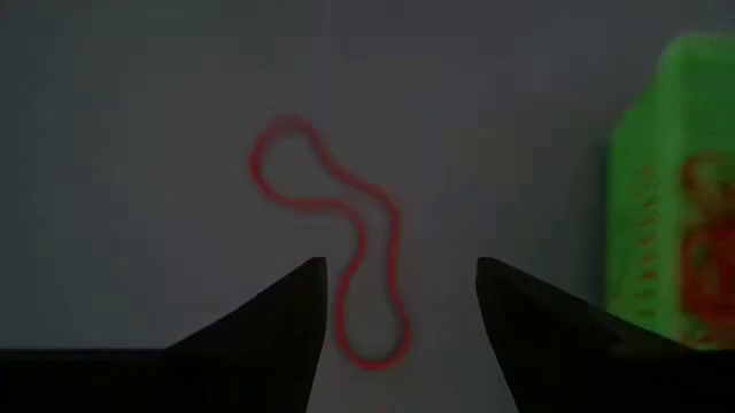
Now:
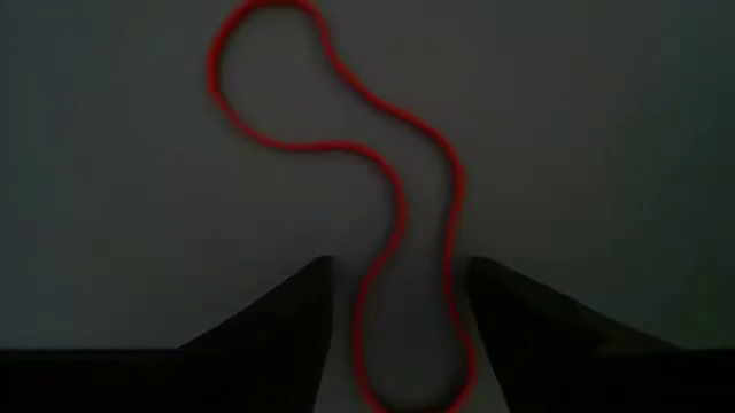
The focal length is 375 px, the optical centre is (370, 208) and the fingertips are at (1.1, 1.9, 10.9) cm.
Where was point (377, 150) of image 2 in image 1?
[348, 203]
